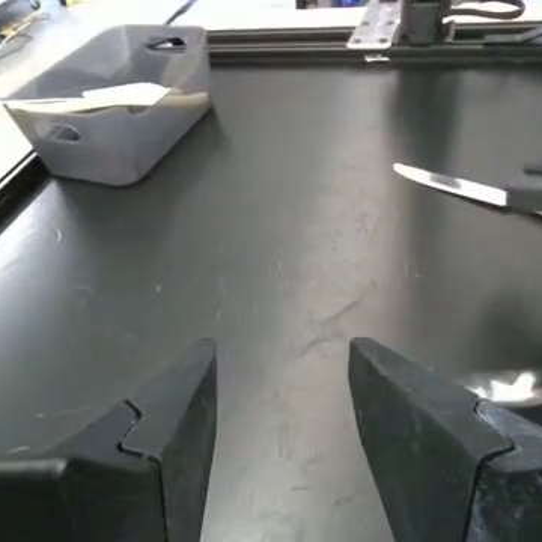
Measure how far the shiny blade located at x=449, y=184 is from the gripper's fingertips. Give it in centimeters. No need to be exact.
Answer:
approximately 35 centimetres
